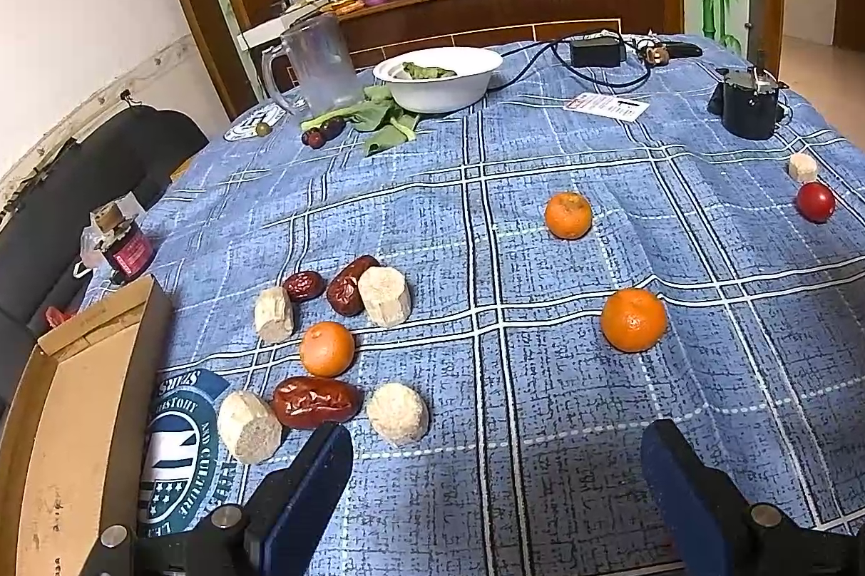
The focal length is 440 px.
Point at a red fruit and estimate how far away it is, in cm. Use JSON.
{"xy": [816, 199], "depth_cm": 25.5}
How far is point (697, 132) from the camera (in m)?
0.371
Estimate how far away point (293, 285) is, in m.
0.285
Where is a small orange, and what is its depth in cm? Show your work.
Pixel: (633, 318)
Opposite edges: (610, 297), (655, 342)
Span in pixels = √((655 - 610)² + (342 - 297)²) = 64 px
True span ≈ 3.3 cm
Distance = focal length × true span / span in pixels = 440 × 3.3 / 64 = 22.7 cm
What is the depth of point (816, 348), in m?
0.199
